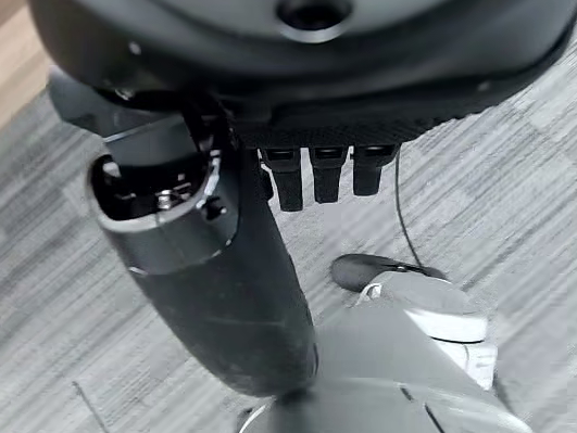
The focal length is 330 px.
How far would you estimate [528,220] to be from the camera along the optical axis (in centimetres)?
54.2

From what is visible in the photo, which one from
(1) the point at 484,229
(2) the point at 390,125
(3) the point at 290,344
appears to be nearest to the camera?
(2) the point at 390,125

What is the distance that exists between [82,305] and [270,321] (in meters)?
0.652

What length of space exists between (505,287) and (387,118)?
23.16 inches

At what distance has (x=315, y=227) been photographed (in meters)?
0.578

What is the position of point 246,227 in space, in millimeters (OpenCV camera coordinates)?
(-10, 3, 74)

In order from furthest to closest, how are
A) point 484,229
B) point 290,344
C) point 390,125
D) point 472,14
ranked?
1. point 484,229
2. point 290,344
3. point 390,125
4. point 472,14

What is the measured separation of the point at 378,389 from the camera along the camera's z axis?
0.147 meters

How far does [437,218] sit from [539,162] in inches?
7.50

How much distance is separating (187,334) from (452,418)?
12.0cm

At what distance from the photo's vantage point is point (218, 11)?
44mm

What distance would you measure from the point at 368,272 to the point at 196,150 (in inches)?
19.14

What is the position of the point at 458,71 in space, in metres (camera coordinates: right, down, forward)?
(0.026, -0.022, 0.052)

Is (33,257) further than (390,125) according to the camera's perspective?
Yes

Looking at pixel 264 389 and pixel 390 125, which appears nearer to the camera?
pixel 390 125

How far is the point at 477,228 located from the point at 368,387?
1.614ft

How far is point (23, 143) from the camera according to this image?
678mm

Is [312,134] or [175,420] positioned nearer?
[312,134]

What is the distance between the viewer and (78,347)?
0.596m

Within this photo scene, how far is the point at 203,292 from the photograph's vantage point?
0.076m

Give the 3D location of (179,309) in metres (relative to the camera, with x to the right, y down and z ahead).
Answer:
(-0.027, 0.023, 0.080)

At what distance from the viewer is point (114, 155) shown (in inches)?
2.53

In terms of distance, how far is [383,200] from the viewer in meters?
0.572
